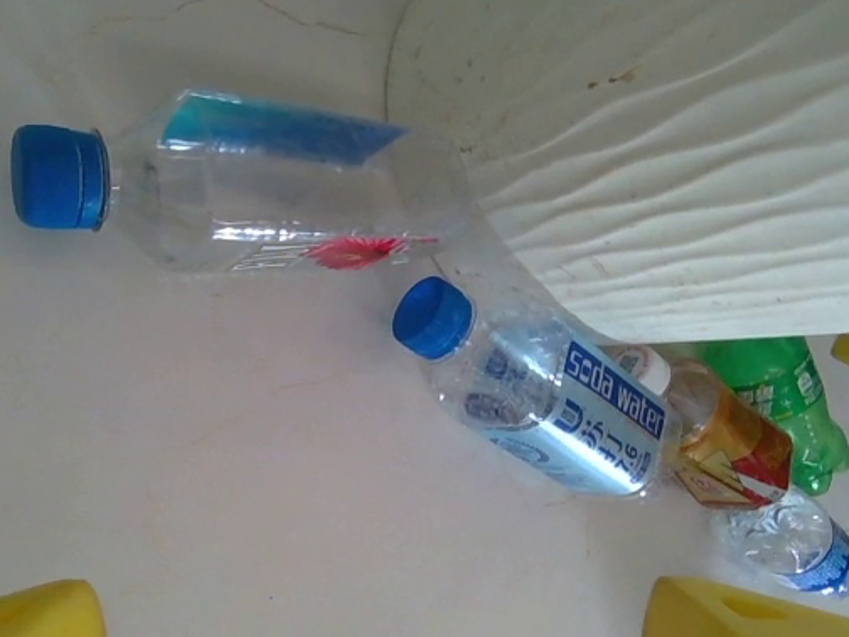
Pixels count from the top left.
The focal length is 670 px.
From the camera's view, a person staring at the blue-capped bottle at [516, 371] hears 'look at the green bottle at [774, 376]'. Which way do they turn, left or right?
right

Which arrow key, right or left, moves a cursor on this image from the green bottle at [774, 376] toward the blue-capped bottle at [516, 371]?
left

